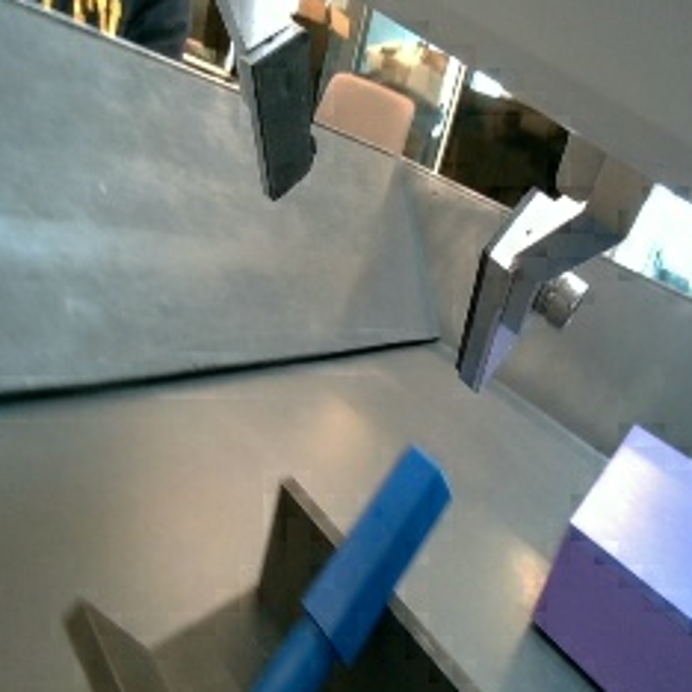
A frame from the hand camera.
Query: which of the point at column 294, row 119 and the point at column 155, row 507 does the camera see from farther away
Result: point at column 155, row 507
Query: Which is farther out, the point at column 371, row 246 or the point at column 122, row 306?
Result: point at column 371, row 246
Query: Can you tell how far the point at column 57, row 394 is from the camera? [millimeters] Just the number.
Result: 268
